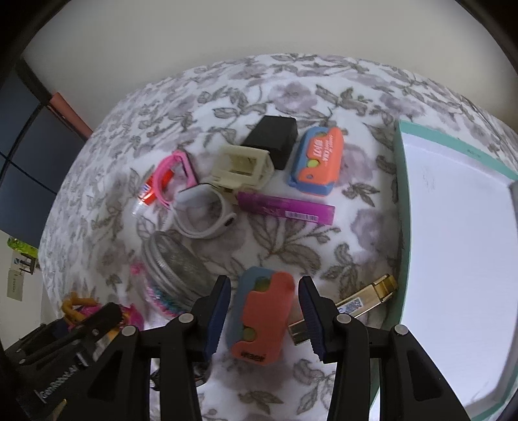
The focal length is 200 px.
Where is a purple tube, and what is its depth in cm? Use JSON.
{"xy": [251, 202], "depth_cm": 16.6}
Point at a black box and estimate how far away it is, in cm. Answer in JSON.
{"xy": [274, 135], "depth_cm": 17.1}
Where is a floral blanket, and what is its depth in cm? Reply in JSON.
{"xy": [202, 108], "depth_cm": 27.0}
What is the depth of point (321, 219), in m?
0.151
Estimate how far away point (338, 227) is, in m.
0.156
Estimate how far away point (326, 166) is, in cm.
15.5
